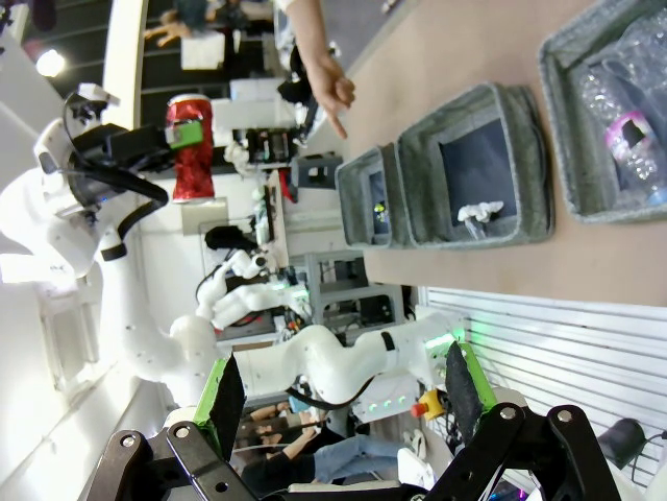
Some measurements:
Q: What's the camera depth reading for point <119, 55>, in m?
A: Approximately 4.59 metres.
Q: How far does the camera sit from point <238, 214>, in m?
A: Approximately 6.10 metres.
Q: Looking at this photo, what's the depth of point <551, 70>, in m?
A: Approximately 0.36 metres.
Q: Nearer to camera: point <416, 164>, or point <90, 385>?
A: Point <416, 164>.
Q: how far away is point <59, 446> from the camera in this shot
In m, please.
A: Approximately 1.68 metres.
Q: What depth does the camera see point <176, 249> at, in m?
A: Approximately 5.62 metres.
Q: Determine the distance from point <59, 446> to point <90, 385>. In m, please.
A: Approximately 0.89 metres.
